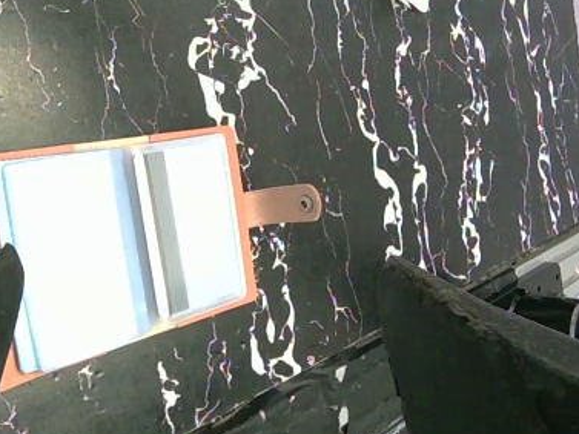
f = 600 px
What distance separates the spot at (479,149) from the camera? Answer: 55.3 centimetres.
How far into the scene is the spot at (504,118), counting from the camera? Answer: 58.6 centimetres.
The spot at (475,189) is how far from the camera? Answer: 54.6 centimetres.
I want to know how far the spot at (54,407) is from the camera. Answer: 27.7 centimetres.
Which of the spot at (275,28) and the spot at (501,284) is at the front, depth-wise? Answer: The spot at (275,28).
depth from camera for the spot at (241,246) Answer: 34.6 centimetres.
